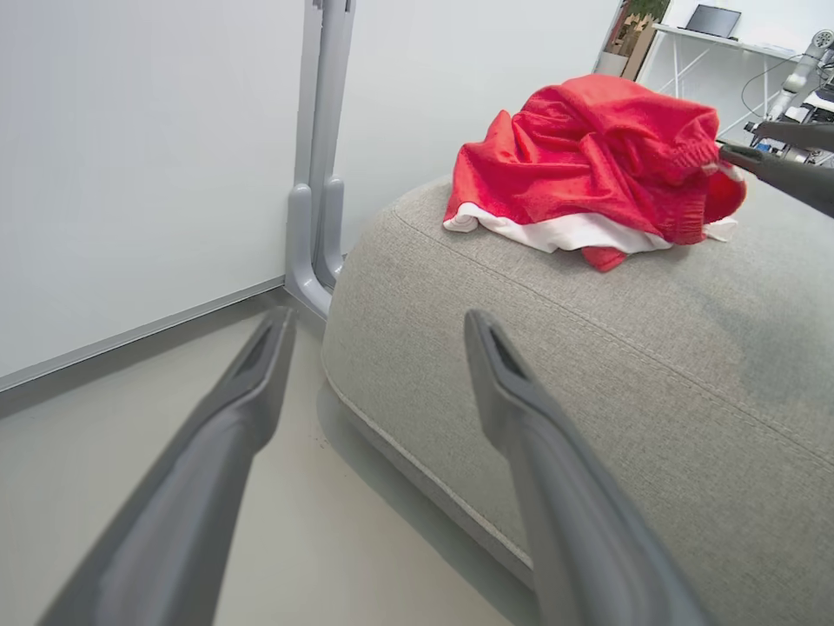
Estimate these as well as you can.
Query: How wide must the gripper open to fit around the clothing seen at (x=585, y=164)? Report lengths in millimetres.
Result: Roughly 211 millimetres
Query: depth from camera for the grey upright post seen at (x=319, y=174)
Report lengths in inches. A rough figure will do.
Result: Roughly 26 inches
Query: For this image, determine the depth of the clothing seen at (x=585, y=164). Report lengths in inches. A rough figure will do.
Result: Roughly 13 inches
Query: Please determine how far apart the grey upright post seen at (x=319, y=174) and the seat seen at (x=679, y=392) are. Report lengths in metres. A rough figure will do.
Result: Roughly 0.56 metres
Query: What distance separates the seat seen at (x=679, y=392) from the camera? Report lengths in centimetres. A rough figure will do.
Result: Roughly 27 centimetres
